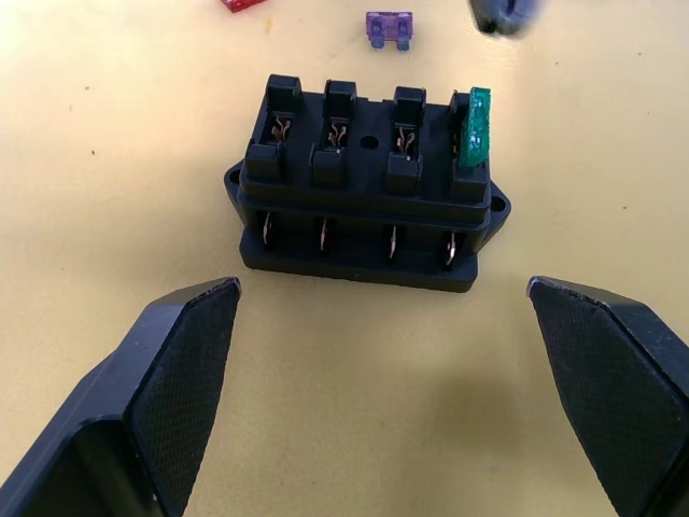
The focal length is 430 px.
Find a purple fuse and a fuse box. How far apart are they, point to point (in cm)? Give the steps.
Purple fuse: pixel (391, 27), depth ≈ 16.0 cm
Fuse box: pixel (366, 183), depth ≈ 10.2 cm
Offset in the image plane ≈ 7.0 cm
Depth offset = 16.0 − 10.2 = 5.8 cm
Distance = √(offset in the image plane² + depth offset²) = √(7.0² + 5.8²) = 9.1 cm
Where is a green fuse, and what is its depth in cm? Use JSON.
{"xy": [476, 127], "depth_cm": 9.5}
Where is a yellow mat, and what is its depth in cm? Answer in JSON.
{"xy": [130, 162], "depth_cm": 13.4}
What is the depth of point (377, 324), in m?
0.110
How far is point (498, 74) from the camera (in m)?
0.154
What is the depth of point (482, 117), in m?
0.096
